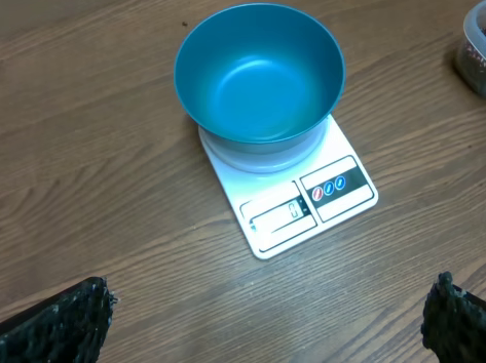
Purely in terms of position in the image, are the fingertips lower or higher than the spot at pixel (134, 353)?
higher
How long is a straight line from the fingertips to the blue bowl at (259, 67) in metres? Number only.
0.345
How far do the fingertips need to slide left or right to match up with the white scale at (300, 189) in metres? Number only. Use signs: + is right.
0.030
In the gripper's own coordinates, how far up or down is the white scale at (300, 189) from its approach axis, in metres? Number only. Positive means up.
-0.099
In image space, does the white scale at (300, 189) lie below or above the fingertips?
above
